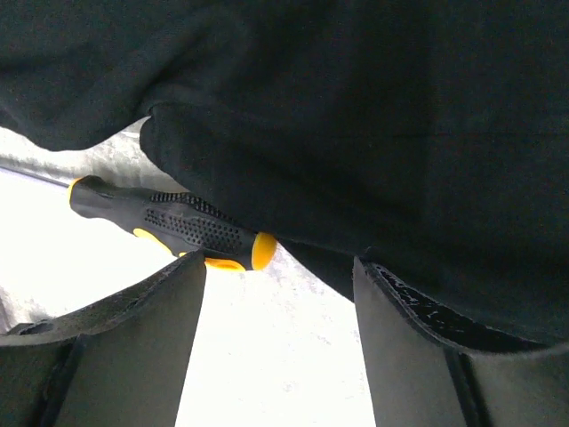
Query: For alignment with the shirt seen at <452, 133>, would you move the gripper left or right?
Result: right
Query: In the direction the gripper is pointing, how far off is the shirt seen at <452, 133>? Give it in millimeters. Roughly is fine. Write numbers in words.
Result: twenty millimetres
